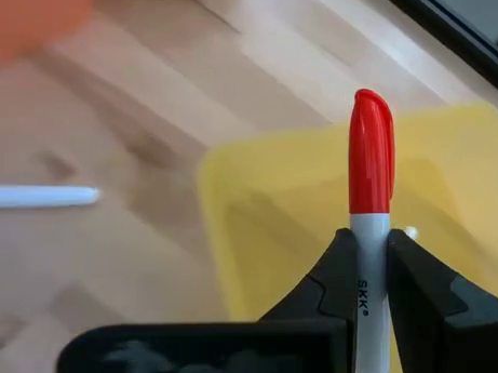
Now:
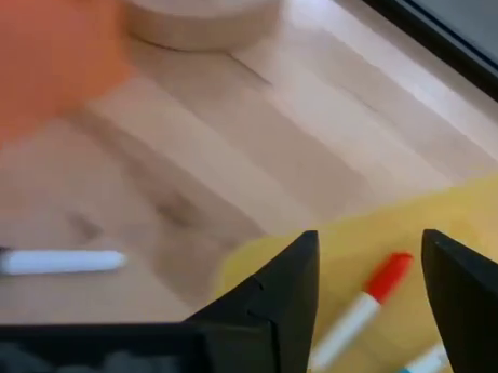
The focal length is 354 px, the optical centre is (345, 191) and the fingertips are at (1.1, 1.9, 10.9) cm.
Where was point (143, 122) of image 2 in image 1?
[110, 65]
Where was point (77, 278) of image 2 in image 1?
[54, 213]
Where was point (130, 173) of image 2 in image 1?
[99, 115]
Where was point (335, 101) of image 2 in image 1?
[304, 50]
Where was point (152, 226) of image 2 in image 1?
[127, 165]
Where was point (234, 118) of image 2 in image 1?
[204, 64]
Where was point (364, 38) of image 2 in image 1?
out of view
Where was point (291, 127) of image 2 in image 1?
[261, 74]
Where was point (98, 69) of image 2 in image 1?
[57, 8]
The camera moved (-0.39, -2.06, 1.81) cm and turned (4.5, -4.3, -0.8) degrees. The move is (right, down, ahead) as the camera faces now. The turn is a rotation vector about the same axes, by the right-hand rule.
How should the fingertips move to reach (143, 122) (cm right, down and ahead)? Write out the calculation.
Match in image 1: (110, 65)
Lens distortion: small
With the camera's turn undone = (110, 65) rotated by (-4.5, 4.3, 0.8) degrees = (153, 97)
Disparity in y = 97 - 122 = -25 px
Pixels from centre = 97 - 191 = -94 px
Depth = (focal length * move down - pixels from centre * move ahead) / disparity = (354 * (-2.06) - (-94) * 1.81) / (-25) = (-729.24 - (-170.14)) / (-25) = -559.1 / (-25) = 22.4 cm
Right of the camera = (x - centre x) * depth / focal length = (143 - 345) * 22.4 / 354 = -12.8 cm
Down from the camera = (y - centre y) * depth / focal length = (122 - 191) * 22.4 / 354 = -4.4 cm
Offset = (right, down, depth) - fingertips = (-12.8, -4.4, 22.4) - (1.1, 1.9, 10.9) = (-13.9, -6.3, 11.5) cm
Between the fingers? no
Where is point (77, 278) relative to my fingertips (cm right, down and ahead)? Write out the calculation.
Match in image 1: (54, 213)
Lens distortion: small
With the camera's turn undone = (54, 213) rotated by (-4.5, 4.3, 0.8) degrees = (94, 235)
Disparity in y = 235 - 278 = -43 px
Pixels from centre = 235 - 191 = 44 px
Depth = (focal length * move down - pixels from centre * move ahead) / disparity = (354 * (-2.06) - 44 * 1.81) / (-43) = (-729.24 - 79.64) / (-43) = -808.88 / (-43) = 18.8 cm
Right of the camera ≈ -14.4 cm
Down from the camera ≈ 4.7 cm
Offset = (right, down, depth) - fingertips = (-14.4, 4.7, 18.8) - (1.1, 1.9, 10.9) = (-15.5, 2.8, 7.9) cm
Between the fingers? no
